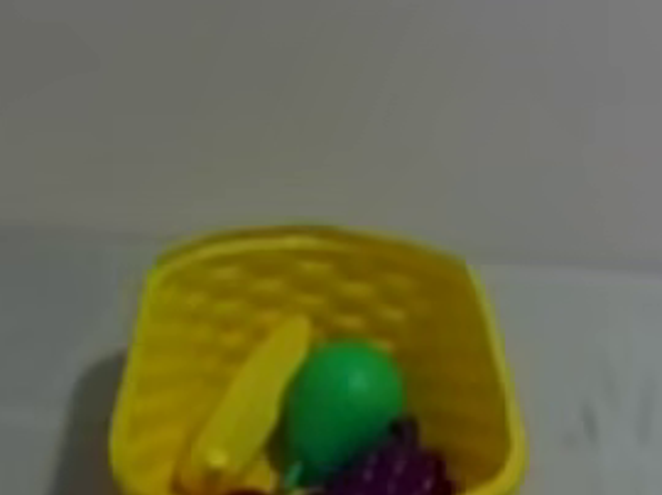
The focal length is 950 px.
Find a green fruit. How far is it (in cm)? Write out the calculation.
Location: (346, 400)
Opposite edges: (285, 412), (403, 412)
Size in pixels = 403 − 285 = 118 px
Real size ≈ 6.5 cm
Depth = focal length × real size ÷ size in pixels = 950 × 6.5 ÷ 118 = 52.3 cm
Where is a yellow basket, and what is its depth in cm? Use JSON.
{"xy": [388, 292], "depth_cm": 55.8}
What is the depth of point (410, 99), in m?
0.675
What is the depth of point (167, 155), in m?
0.728
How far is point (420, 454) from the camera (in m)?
0.482
